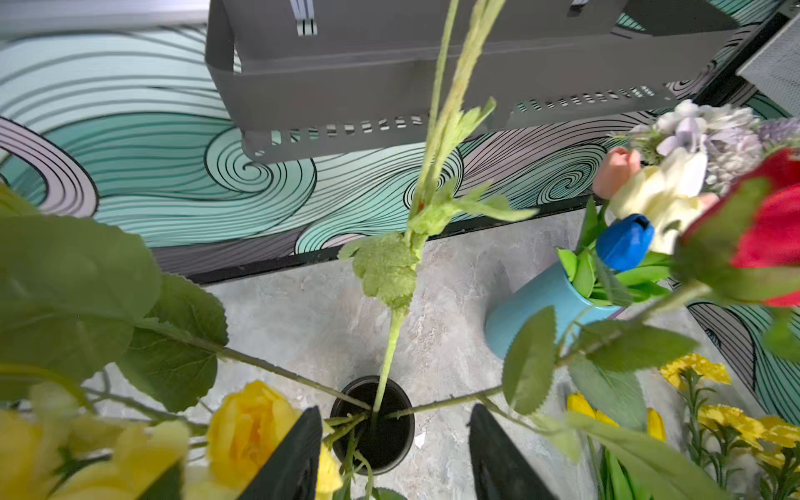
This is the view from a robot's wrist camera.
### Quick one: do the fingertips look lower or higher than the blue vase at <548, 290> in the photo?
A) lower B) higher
A

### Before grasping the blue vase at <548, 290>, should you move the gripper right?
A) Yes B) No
A

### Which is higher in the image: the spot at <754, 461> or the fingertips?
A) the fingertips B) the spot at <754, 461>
A

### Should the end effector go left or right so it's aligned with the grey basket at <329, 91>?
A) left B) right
A

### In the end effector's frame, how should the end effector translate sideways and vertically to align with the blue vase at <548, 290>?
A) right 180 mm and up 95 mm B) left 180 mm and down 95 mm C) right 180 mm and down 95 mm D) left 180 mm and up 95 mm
C

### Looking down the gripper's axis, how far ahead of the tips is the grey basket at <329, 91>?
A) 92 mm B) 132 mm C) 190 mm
B

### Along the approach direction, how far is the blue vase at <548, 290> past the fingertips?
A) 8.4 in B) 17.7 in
A

